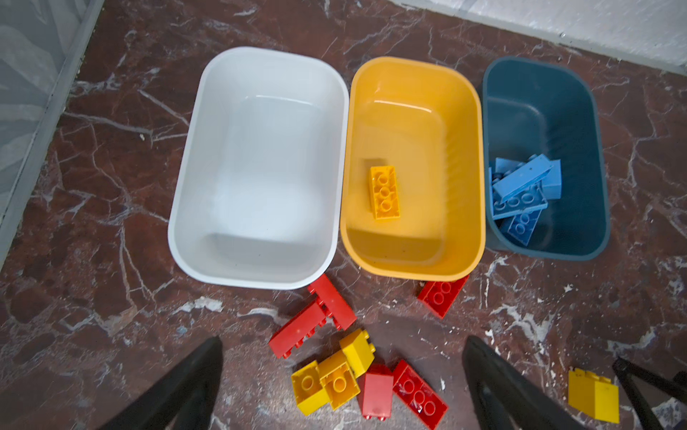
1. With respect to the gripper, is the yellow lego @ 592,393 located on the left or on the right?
That's right.
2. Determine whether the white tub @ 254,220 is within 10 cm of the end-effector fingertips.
No.
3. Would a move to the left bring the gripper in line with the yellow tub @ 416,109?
No.
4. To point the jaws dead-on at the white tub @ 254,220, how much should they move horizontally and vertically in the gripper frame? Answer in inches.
The gripper should go 4.2 in left and 2.2 in down.
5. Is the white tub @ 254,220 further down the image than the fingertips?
No.
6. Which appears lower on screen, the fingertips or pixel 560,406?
In the image, pixel 560,406 appears lower than the fingertips.
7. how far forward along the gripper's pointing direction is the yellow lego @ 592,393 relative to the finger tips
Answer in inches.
Still 4.3 in.
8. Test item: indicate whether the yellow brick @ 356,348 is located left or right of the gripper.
Pretty sure it's right.
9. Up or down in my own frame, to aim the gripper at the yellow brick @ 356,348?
Move the gripper down.
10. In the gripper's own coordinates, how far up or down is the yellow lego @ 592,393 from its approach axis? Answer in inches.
Move the gripper 9.1 in down.
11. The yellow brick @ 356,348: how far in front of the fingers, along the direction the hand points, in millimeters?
That'd be 114 mm.
